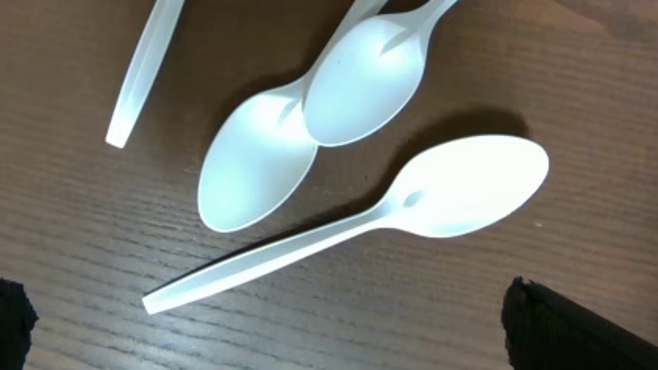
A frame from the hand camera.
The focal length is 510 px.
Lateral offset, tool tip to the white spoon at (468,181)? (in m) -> Right 0.080 m
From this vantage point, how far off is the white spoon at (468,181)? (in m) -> 0.196 m
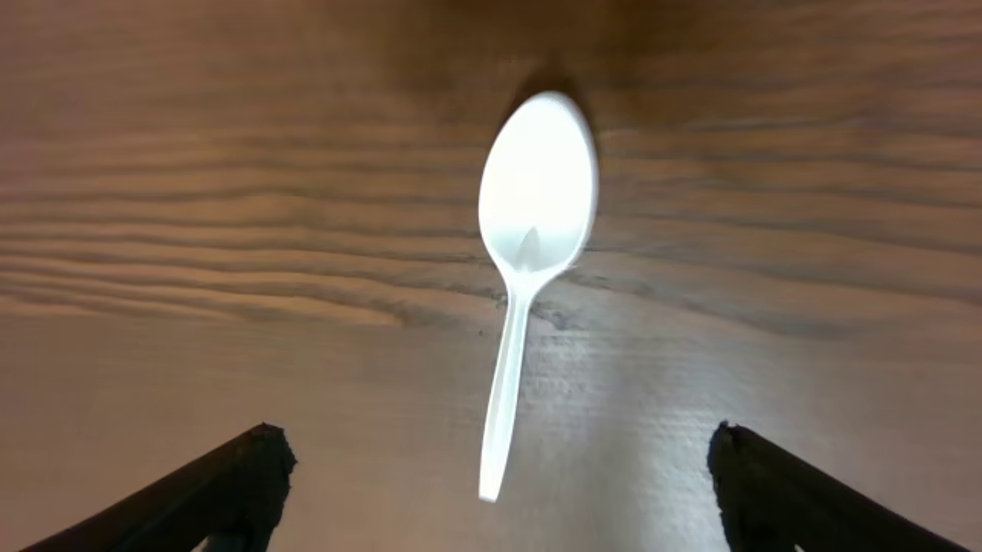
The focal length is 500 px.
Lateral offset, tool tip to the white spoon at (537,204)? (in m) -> Right 0.014 m
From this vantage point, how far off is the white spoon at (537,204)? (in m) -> 0.158 m
